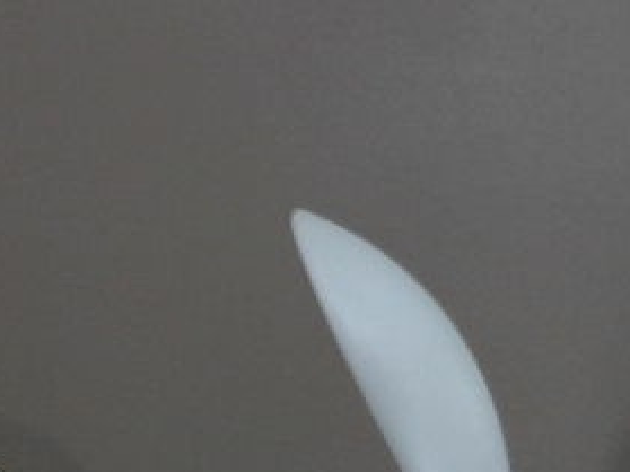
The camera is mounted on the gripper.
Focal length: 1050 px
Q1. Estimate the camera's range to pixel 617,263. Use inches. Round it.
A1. roughly 14 in

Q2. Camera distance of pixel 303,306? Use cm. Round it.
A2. roughly 34 cm

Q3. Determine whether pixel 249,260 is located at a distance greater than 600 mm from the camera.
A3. no

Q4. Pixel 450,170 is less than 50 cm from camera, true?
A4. yes

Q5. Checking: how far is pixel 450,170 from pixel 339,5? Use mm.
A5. roughly 70 mm

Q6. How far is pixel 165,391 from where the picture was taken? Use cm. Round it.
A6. roughly 32 cm

